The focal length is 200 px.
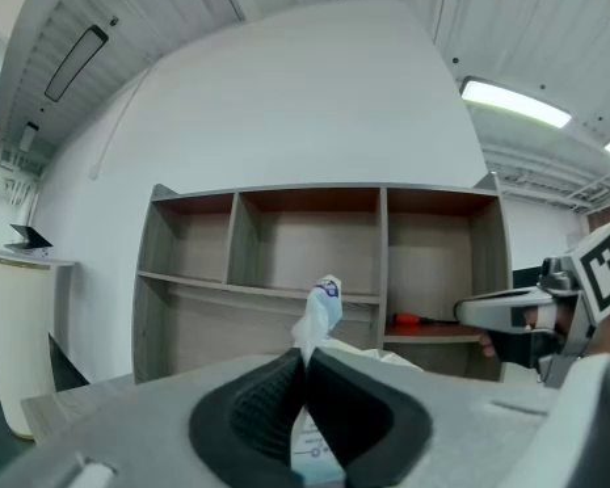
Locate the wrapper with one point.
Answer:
(322, 311)

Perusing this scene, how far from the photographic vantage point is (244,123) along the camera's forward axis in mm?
637

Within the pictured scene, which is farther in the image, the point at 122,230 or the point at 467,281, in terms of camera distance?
the point at 122,230

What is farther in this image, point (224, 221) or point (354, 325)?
point (224, 221)

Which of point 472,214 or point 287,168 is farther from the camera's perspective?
point 287,168

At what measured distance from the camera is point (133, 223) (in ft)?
2.215

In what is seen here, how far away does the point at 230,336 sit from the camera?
1.606 ft

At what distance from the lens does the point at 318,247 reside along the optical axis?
0.491 meters

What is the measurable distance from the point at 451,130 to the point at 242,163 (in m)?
0.660

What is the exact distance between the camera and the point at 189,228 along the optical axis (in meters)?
0.581

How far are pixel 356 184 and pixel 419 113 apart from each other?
1.370 feet

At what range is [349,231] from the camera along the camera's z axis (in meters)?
0.482

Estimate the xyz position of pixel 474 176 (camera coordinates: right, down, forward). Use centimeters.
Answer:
(46.8, -19.4, 43.8)

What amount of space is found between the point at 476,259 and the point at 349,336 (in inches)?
14.03

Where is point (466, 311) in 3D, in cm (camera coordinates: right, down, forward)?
(17.2, 7.0, 16.8)

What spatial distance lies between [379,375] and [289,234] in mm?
457

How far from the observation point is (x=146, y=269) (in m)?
0.475

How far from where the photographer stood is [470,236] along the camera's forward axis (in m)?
0.412
